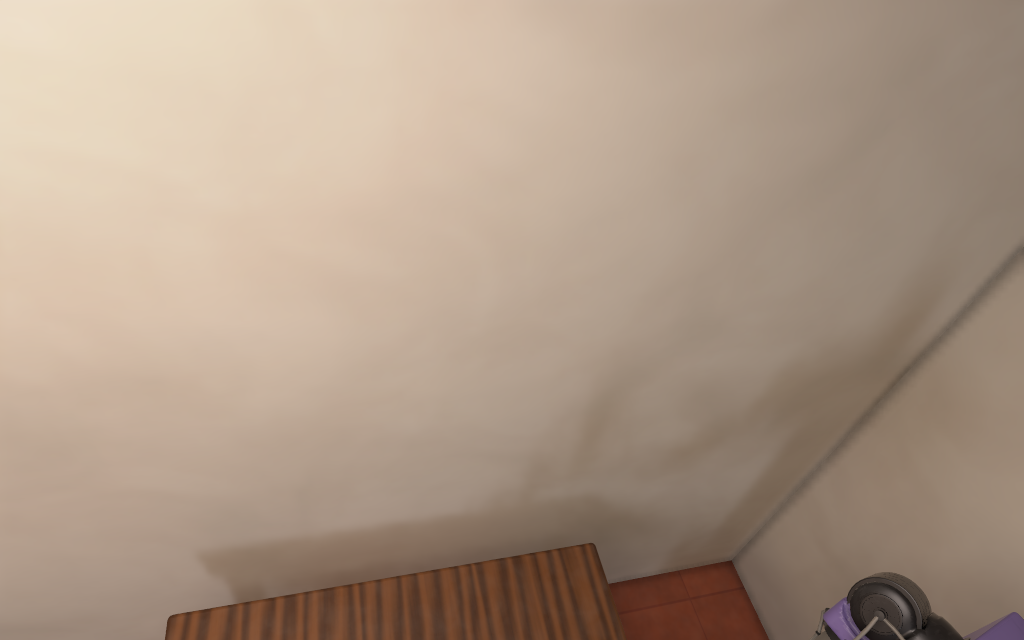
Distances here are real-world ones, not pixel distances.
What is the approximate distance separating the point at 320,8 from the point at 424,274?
0.43 meters

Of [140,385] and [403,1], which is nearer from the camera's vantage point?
[403,1]

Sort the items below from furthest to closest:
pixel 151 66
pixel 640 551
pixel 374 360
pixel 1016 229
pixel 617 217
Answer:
1. pixel 640 551
2. pixel 1016 229
3. pixel 374 360
4. pixel 617 217
5. pixel 151 66

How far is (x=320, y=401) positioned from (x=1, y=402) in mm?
492

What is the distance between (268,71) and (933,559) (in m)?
1.89

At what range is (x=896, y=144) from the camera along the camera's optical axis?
1.04 meters

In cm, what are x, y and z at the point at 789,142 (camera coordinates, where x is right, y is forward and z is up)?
(44.2, 98.8, 28.2)

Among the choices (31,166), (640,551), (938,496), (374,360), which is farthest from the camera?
(640,551)

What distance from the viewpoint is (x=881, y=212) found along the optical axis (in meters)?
1.16

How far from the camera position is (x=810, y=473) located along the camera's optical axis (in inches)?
79.54

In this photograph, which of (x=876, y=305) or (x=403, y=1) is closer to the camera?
(x=403, y=1)

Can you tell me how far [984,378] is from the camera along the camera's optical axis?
146.0 centimetres

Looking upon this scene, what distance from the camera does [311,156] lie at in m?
0.82

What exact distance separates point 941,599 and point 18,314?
208.4 centimetres

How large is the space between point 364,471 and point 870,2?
1.25m

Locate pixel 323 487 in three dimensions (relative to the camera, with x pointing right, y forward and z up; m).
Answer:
(-0.426, 1.402, -0.378)

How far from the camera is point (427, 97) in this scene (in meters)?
0.79

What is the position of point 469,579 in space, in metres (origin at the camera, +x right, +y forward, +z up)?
(-0.102, 1.489, -0.622)

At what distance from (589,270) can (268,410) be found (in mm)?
651

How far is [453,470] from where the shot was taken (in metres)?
1.48

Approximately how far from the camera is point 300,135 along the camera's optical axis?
79.1 cm

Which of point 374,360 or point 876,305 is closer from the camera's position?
point 374,360

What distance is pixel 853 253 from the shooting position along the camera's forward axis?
48.56 inches
